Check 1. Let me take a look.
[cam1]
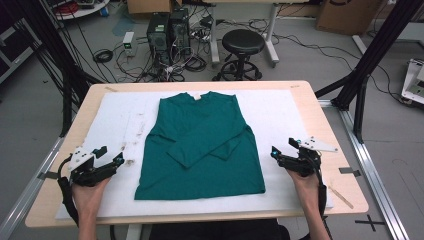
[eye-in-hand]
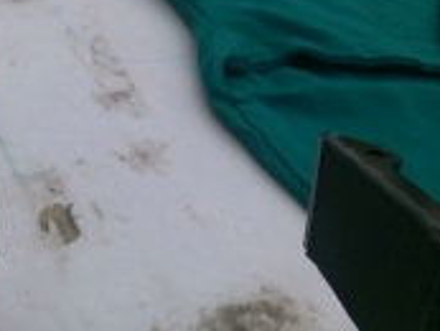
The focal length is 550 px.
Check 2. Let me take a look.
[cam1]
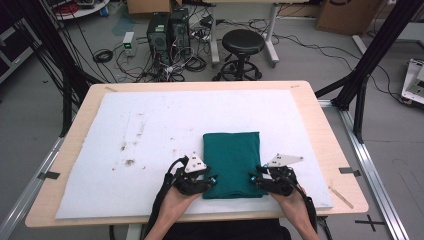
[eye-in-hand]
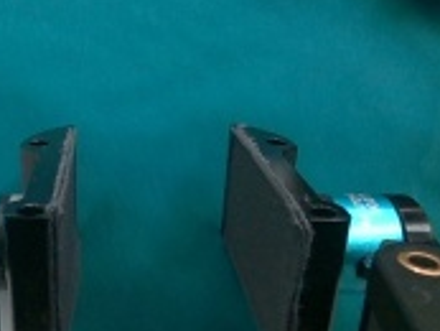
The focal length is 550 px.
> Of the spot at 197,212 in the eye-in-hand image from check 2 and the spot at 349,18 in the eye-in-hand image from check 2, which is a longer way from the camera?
the spot at 349,18 in the eye-in-hand image from check 2
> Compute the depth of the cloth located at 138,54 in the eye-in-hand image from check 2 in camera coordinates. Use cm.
16.1 cm
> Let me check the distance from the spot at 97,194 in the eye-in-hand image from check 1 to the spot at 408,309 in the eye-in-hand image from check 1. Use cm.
11.4 cm
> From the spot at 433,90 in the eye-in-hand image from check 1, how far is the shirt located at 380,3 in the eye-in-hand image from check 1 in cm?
7.9 cm
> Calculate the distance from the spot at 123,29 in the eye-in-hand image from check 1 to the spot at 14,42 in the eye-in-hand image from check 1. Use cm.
5.3 cm
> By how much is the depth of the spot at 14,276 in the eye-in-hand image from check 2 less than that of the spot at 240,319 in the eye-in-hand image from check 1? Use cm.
7.9 cm
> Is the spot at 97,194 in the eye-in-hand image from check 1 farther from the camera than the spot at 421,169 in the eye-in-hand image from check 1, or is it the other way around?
the spot at 421,169 in the eye-in-hand image from check 1
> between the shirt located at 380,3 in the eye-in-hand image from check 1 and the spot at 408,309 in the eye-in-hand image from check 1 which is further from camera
the shirt located at 380,3 in the eye-in-hand image from check 1
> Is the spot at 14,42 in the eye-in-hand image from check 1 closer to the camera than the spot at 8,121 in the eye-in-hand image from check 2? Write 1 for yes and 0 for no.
0
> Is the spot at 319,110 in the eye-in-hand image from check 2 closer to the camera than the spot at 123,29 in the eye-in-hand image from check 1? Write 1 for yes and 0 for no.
1
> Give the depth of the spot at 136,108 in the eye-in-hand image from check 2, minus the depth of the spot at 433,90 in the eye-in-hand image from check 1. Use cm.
-10.0 cm
